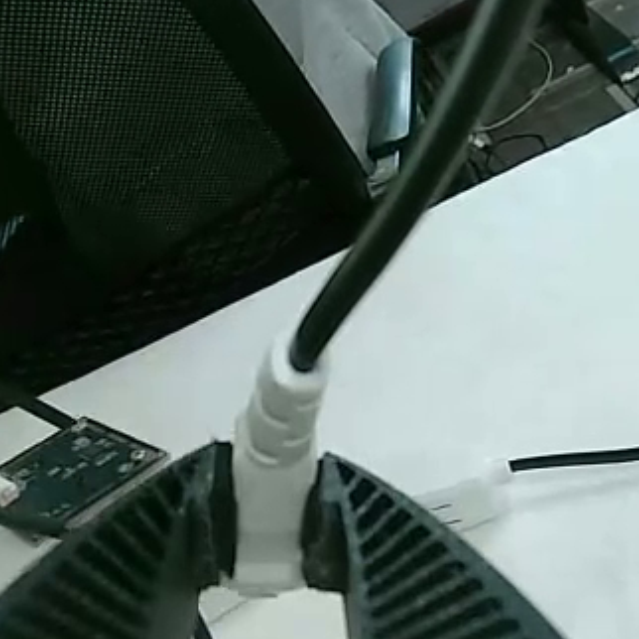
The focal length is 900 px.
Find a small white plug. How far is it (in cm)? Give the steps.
Pixel: (274, 449)
Opposite edges: (233, 464), (316, 473)
Size in the image = √((316 - 233)² + (473 - 464)²) = 83 px
Physical size ≈ 1.2 cm
Depth = focal length × physical size / size in the image = 900 × 1.2 / 83 = 13.0 cm
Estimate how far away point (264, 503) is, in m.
0.128
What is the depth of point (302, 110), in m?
0.601
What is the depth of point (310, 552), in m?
0.126
